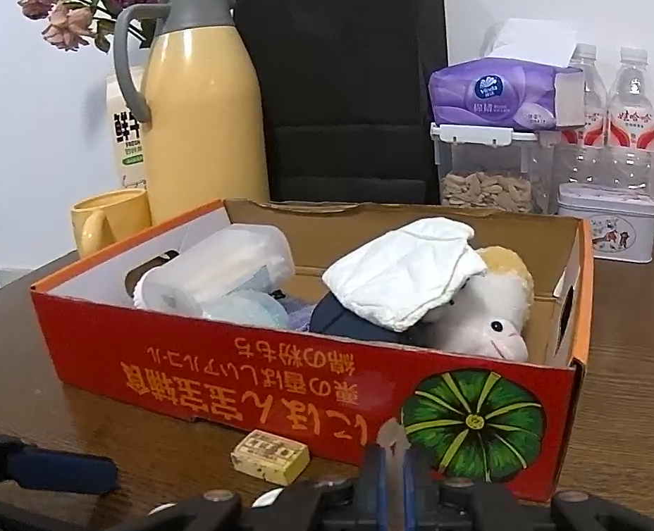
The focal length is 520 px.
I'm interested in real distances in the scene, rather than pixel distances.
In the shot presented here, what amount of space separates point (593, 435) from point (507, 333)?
0.07 meters

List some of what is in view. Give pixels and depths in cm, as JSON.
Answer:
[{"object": "box", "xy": [221, 380], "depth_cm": 24.8}]

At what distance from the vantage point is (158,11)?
488 millimetres

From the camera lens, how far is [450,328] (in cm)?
26.1

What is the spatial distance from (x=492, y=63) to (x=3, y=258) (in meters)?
1.30

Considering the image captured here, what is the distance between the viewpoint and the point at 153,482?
0.23m

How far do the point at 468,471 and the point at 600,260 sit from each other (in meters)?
0.36

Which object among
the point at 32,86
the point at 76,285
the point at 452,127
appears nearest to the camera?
the point at 76,285

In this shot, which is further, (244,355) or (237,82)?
(237,82)

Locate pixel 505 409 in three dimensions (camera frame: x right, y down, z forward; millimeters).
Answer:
(67, 54, 185)

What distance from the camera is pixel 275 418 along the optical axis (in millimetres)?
242

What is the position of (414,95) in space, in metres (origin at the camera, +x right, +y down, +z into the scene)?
(0.089, -0.183, 0.535)

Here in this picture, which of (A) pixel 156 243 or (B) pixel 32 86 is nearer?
(A) pixel 156 243

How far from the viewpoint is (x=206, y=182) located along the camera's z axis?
53.5 centimetres

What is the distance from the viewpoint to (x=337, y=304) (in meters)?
0.30

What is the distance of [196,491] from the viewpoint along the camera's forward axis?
0.23m

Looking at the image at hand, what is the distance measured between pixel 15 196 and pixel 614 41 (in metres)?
1.25

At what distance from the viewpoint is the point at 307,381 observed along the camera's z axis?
223mm
